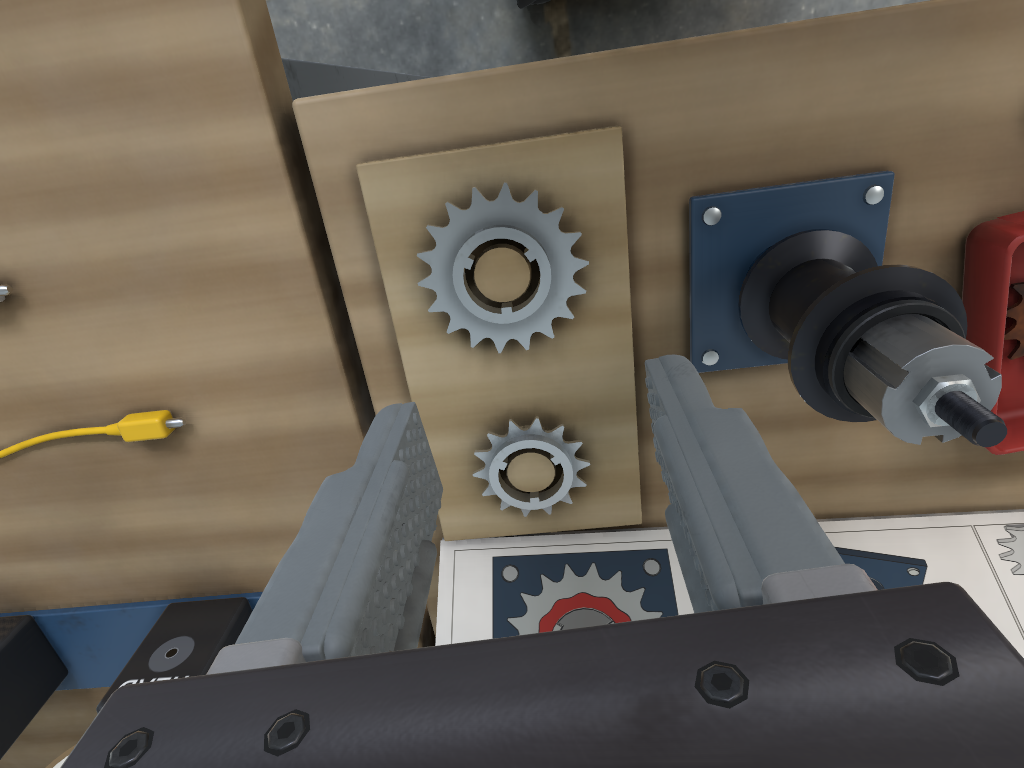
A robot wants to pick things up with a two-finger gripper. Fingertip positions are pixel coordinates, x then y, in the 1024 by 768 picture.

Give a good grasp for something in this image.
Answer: [[454, 454], [605, 452]]

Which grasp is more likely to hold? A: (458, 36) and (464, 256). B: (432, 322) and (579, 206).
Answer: B

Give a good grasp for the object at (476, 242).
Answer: [[408, 254], [596, 278]]

